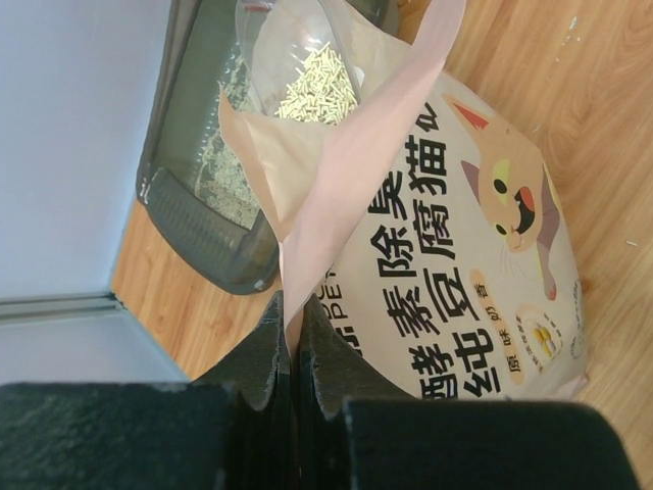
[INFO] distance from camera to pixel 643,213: 31.5 centimeters.
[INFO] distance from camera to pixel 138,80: 64.1 centimeters.
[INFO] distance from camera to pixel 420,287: 19.3 centimeters.
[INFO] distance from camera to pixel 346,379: 8.3 centimeters.
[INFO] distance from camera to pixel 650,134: 31.4 centimeters.
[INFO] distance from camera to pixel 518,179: 27.0 centimeters.
